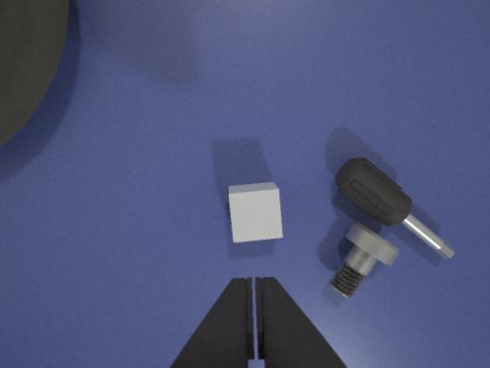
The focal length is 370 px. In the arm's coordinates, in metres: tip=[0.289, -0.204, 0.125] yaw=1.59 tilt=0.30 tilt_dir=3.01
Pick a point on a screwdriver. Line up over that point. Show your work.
Screwdriver: pixel (384, 200)
Where the gripper would land: (244, 228)
Error right in the image ≈ 0.079 m
Error up in the image ≈ 0.018 m
Image right, in the arm's axes = (cos(yaw), sin(yaw)) = (cos(1.59), sin(1.59)) = (-0.019, 1.000)
Image up, in the arm's axes = (-sin(yaw), cos(yaw)) = (-1.000, -0.019)
Move = error right × image right + error up × image up = 0.079 × (-0.019, 1.000) + 0.018 × (-1.000, -0.019) = (-0.020, 0.079) m
New position = tip + move = (0.289, -0.204) + (-0.020, 0.079) = (0.269, -0.125) m
Length of the move = √((-0.020)² + 0.079²) = 0.081 m
Lined up before the move (within 0.02 m)? 0.081 ≥ 0.02, so no
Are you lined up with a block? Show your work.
Block: pixel (255, 212)
Where the gripper would land: (244, 228)
Error right in the image ≈ 0.005 m
Error up in the image ≈ 0.016 m
Image right, in the arm's axes = (cos(yaw), sin(yaw)) = (cos(1.59), sin(1.59)) = (-0.019, 1.000)
Image up, in the arm's axes = (-sin(yaw), cos(yaw)) = (-1.000, -0.019)
Move = error right × image right + error up × image up = 0.005 × (-0.019, 1.000) + 0.016 × (-1.000, -0.019) = (-0.016, 0.005) m
New position = tip + move = (0.289, -0.204) + (-0.016, 0.005) = (0.273, -0.199) m
Length of the move = √((-0.016)² + 0.005²) = 0.017 m
Lined up (within 0.02 m)? 0.017 < 0.02, so yes
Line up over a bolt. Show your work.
Bolt: pixel (362, 259)
Where the gripper would land: (244, 228)
Error right in the image ≈ 0.067 m
Error up in the image ≈ -0.015 m
Image right, in the arm's axes = (cos(yaw), sin(yaw)) = (cos(1.59), sin(1.59)) = (-0.019, 1.000)
Image up, in the arm's axes = (-sin(yaw), cos(yaw)) = (-1.000, -0.019)
Move = error right × image right + error up × image up = 0.067 × (-0.019, 1.000) + (-0.015) × (-1.000, -0.019) = (0.014, 0.067) m
New position = tip + move = (0.289, -0.204) + (0.014, 0.067) = (0.303, -0.137) m
Length of the move = √(0.014² + 0.067²) = 0.068 m
Lined up before the move (within 0.02 m)? 0.068 ≥ 0.02, so no
